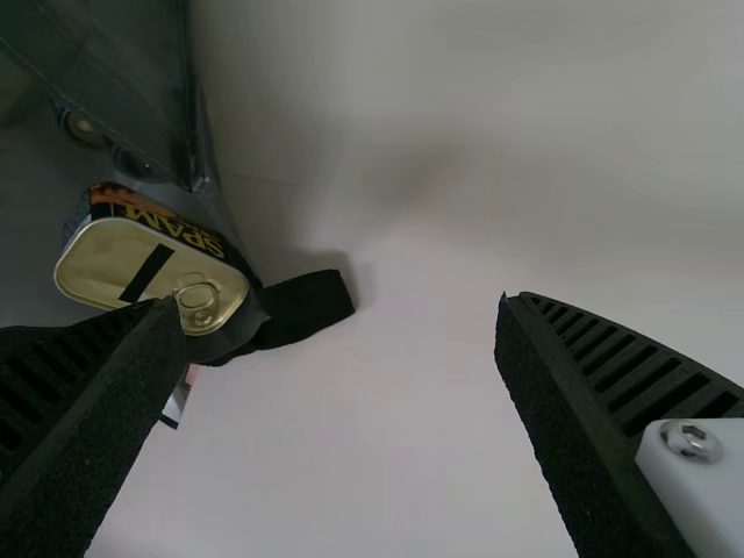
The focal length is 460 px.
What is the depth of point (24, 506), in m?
0.06
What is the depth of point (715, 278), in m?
0.20
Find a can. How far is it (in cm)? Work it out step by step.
Pixel: (133, 250)
Edge pixels: (74, 232), (243, 299)
Apparent span = √((243 - 74)² + (299 - 232)²) = 182 px
Physical span ≈ 9.9 cm
Distance = focal length × physical span / apparent span = 460 × 9.9 / 182 = 25.0 cm
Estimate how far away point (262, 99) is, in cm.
33.7
